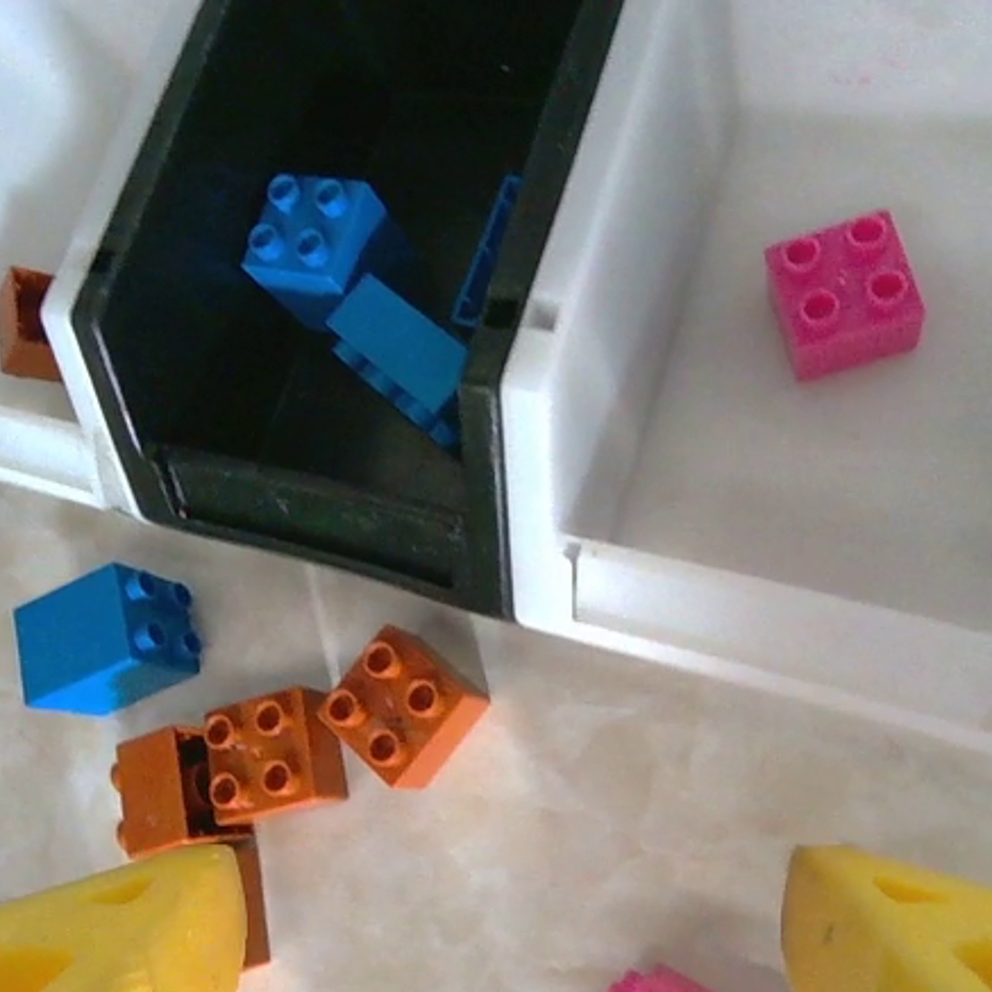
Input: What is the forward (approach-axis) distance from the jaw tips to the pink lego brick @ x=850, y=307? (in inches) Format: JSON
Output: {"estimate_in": 6.1}
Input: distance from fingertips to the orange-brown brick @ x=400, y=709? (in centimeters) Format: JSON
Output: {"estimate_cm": 14.3}
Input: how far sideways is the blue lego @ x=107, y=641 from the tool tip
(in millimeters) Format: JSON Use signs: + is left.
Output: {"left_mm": 115}
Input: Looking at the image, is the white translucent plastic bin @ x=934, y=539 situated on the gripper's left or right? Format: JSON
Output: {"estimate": "right"}
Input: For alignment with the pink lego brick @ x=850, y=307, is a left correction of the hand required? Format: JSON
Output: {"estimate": false}
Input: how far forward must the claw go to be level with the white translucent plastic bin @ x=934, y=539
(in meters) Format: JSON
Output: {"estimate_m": 0.130}
